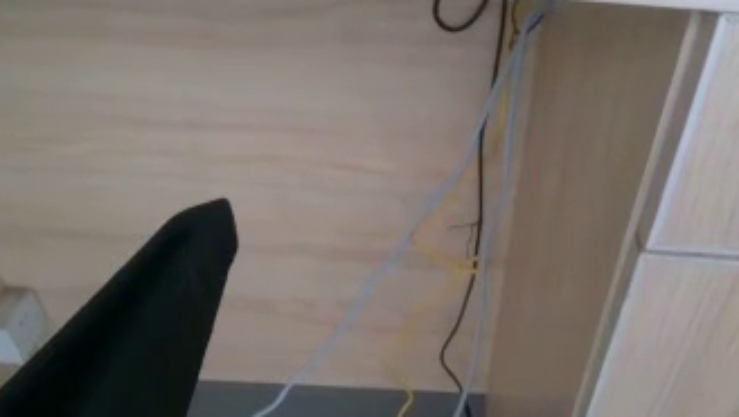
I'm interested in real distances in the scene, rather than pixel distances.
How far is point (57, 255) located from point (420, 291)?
1.700ft

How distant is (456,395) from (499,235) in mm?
359

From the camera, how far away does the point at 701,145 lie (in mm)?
318

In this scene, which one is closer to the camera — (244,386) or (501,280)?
(501,280)

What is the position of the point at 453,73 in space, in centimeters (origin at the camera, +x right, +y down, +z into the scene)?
(9.8, -15.3, 85.2)

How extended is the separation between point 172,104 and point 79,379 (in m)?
0.874

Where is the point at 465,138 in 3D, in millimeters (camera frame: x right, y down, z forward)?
(118, -84, 903)

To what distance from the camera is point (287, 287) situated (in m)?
1.104

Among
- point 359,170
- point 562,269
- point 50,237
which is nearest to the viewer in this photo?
point 562,269

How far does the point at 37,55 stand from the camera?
91.5 centimetres

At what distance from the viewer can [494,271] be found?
3.251 ft

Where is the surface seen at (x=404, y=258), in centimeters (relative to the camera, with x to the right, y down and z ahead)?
(4.9, 7.0, 102.2)

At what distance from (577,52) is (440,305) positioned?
0.580 metres

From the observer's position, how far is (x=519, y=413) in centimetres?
74.3

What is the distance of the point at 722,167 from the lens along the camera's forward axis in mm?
323

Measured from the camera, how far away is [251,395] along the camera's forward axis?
1220mm

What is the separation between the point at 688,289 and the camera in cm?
37.0

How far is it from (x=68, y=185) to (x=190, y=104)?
0.751ft

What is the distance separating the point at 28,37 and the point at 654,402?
78.9 cm

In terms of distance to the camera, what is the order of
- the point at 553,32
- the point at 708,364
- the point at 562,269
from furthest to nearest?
the point at 553,32, the point at 562,269, the point at 708,364

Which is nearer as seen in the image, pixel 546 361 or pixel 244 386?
pixel 546 361

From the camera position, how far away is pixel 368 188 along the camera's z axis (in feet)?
3.187

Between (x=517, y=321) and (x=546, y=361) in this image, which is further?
(x=517, y=321)
